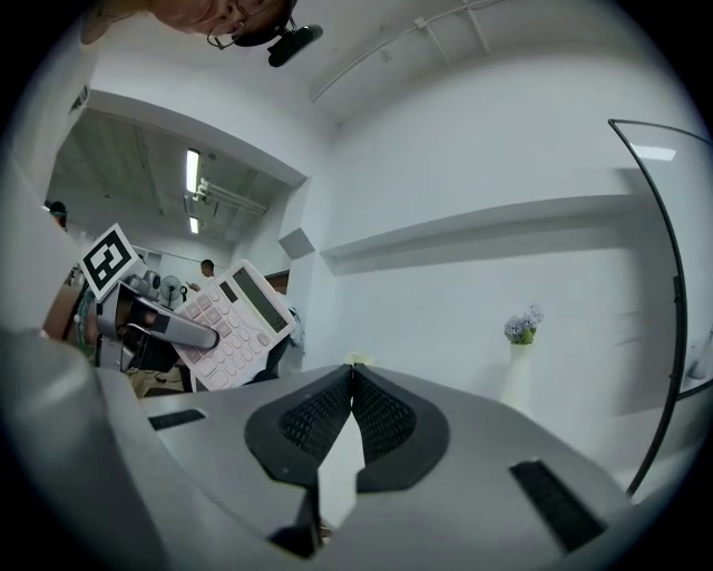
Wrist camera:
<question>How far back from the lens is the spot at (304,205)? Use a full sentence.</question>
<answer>The depth of the spot at (304,205) is 115.9 cm.</answer>
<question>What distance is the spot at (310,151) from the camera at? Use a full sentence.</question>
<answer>The estimated depth of the spot at (310,151) from the camera is 126.4 cm.</answer>
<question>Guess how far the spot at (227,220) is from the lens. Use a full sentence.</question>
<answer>The estimated depth of the spot at (227,220) from the camera is 365.8 cm.</answer>
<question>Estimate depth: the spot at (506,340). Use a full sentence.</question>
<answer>In this image, the depth of the spot at (506,340) is roughly 52.2 cm.</answer>
